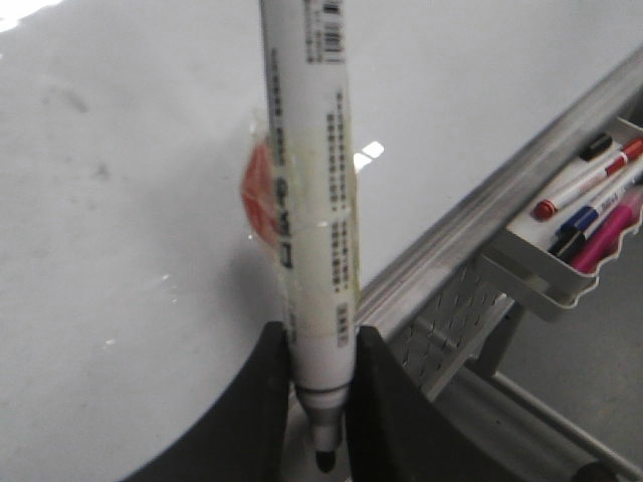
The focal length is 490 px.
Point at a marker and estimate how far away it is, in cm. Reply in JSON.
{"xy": [313, 173], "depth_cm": 9.0}
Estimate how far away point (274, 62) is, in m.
0.087
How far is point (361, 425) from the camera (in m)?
0.092
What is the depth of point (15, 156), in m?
0.123
